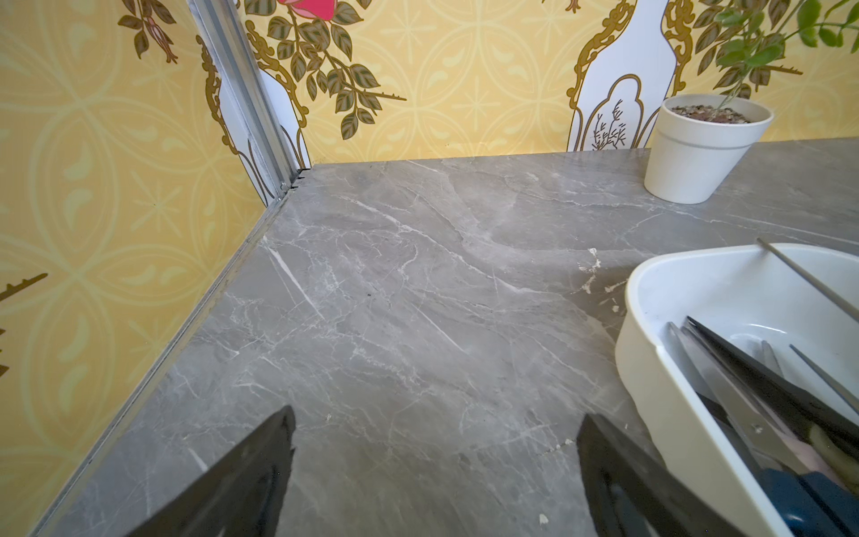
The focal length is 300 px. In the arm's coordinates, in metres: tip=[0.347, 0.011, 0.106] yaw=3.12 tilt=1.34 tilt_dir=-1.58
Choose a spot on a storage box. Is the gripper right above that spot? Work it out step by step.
Storage box: pixel (651, 354)
Going straight down, the gripper lands at: (447, 515)
Error right in the image ≈ 0.109 m
Error up in the image ≈ 0.047 m
Image right, in the arm's axes = (cos(yaw), sin(yaw)) = (cos(3.12), sin(3.12)) = (-1.000, 0.022)
Image up, in the arm's axes = (-sin(yaw), cos(yaw)) = (-0.022, -1.000)
Move = error right × image right + error up × image up = 0.109 × (-1.000, 0.022) + 0.047 × (-0.022, -1.000) = (-0.110, -0.045) m
Goal = tip + move = (0.347, 0.011) + (-0.110, -0.045) = (0.237, -0.034) m
Distance to move = √((-0.110)² + (-0.045)²) = 0.119 m
Lined up (within 0.02 m)? 0.119 ≥ 0.02, so no
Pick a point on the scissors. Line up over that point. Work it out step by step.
Scissors: pixel (759, 432)
Going straight down, the gripper lands at: (447, 515)
Error right in the image ≈ 0.163 m
Error up in the image ≈ 0.023 m
Image right, in the arm's axes = (cos(yaw), sin(yaw)) = (cos(3.12), sin(3.12)) = (-1.000, 0.022)
Image up, in the arm's axes = (-sin(yaw), cos(yaw)) = (-0.022, -1.000)
Move = error right × image right + error up × image up = 0.163 × (-1.000, 0.022) + 0.023 × (-0.022, -1.000) = (-0.164, -0.019) m
Goal = tip + move = (0.347, 0.011) + (-0.164, -0.019) = (0.183, -0.008) m
Distance to move = √((-0.164)² + (-0.019)²) = 0.165 m
Lined up to begin with (within 0.02 m)? 0.165 ≥ 0.02, so no
